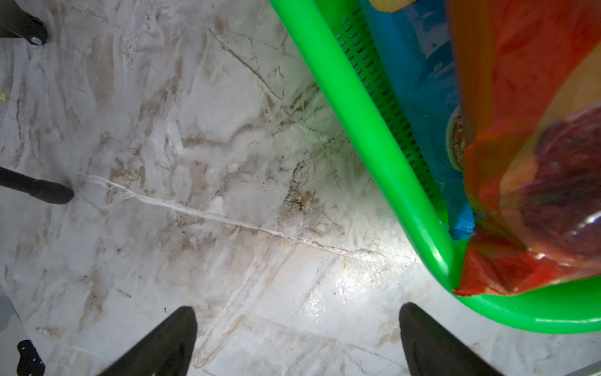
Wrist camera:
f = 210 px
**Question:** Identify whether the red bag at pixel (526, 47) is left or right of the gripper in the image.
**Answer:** Easy: right.

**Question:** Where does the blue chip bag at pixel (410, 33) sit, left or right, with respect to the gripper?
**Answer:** That's right.

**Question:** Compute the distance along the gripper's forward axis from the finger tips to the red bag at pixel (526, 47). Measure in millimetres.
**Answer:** Roughly 14mm.

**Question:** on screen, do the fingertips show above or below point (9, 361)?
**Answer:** The fingertips appear above point (9, 361) in the photo.

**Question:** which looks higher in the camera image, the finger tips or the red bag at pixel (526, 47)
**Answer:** In the camera image, the red bag at pixel (526, 47) appears higher than the finger tips.

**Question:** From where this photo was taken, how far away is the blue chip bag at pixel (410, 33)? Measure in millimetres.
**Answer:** 117mm.

